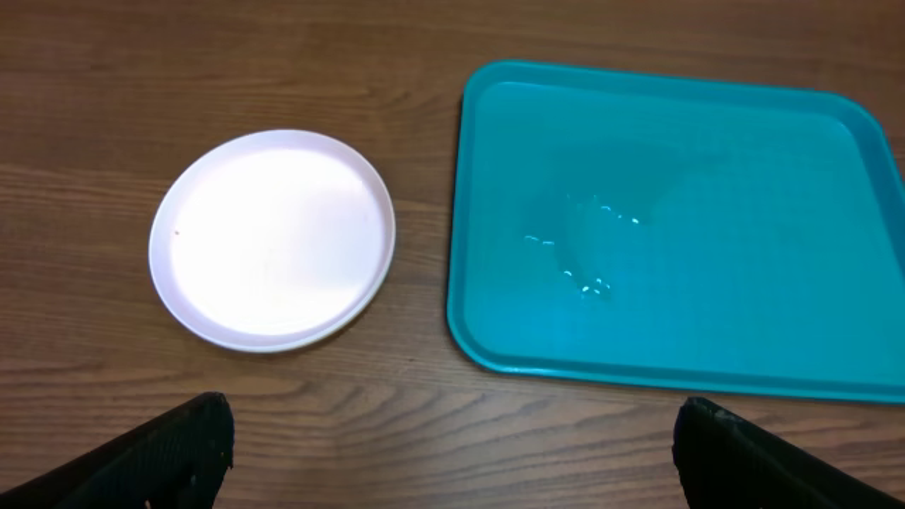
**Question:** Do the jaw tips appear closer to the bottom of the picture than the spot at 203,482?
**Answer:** no

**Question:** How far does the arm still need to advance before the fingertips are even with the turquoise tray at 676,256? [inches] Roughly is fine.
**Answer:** around 11 in

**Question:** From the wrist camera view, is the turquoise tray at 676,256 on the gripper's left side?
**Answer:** no

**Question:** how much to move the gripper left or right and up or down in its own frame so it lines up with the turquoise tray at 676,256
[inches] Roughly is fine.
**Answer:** right: 8 in / down: 4 in

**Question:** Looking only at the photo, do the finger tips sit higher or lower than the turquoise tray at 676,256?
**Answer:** lower

